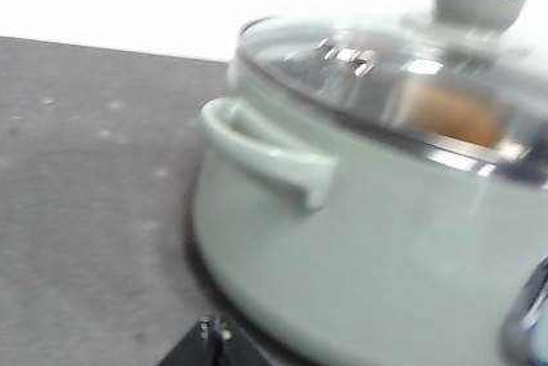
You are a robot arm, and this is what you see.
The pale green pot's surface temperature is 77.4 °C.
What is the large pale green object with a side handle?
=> It is a cooking pot with a clear lid.
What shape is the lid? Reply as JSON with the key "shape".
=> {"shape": "round"}
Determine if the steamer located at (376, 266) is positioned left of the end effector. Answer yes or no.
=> No
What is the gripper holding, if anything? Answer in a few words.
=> Nothing that can be seen
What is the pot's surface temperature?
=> The pot's surface temperature is 77.4 °C.
